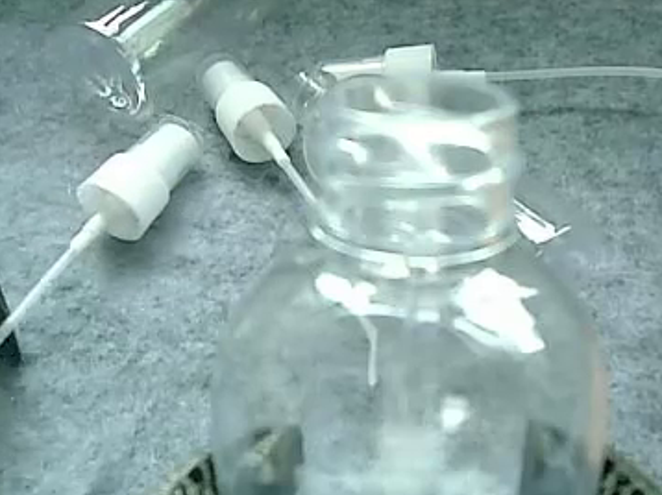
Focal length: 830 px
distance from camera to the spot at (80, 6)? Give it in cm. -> 36.6
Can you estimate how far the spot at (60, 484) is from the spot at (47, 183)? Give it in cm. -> 11.5
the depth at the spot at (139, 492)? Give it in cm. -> 22.0
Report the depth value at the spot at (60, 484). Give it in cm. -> 22.6
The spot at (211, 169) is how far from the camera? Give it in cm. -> 29.5
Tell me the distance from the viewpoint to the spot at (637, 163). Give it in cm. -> 27.0
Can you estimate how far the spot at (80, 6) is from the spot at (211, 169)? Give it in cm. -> 11.9
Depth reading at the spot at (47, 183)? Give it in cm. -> 29.9
